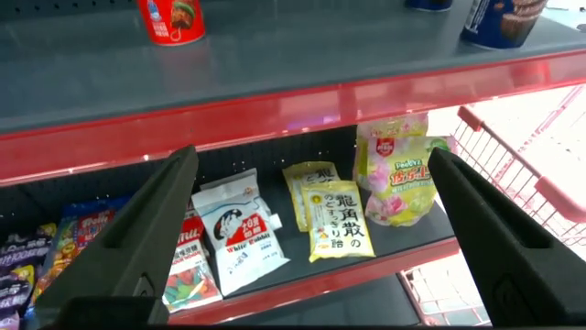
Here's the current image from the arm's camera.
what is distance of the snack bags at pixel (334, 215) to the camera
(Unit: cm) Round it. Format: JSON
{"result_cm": 64}
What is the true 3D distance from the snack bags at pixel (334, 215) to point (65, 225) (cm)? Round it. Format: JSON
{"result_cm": 56}
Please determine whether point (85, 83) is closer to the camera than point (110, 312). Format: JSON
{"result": false}
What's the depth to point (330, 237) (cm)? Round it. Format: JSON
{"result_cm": 61}
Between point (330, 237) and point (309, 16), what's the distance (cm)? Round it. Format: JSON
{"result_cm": 41}
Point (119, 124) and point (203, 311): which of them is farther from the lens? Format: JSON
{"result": "point (203, 311)"}
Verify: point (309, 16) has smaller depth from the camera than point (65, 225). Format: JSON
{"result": true}
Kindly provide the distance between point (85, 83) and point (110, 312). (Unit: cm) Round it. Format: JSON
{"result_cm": 30}
